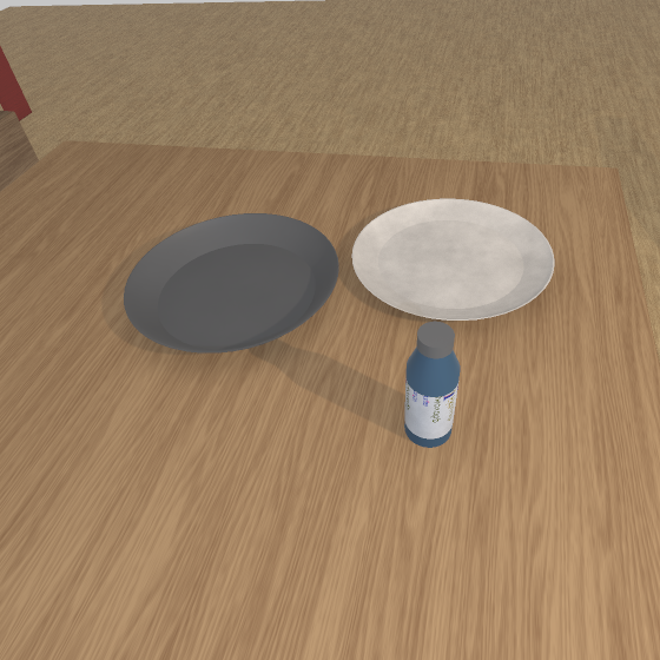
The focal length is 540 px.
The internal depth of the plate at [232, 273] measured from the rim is 3.0 centimeters.
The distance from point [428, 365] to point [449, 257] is 30.2 centimeters.
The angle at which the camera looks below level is 45 deg.
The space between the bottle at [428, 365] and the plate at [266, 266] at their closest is 15.3 centimeters.
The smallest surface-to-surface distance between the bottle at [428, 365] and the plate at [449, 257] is 11.2 centimeters.
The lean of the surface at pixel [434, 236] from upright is 90 deg.
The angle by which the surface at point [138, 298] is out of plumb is 47 deg.
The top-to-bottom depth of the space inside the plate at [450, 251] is 1.4 centimeters.
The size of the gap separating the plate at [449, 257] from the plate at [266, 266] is 2.3 centimeters.
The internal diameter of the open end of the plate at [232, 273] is 26.7 centimeters.
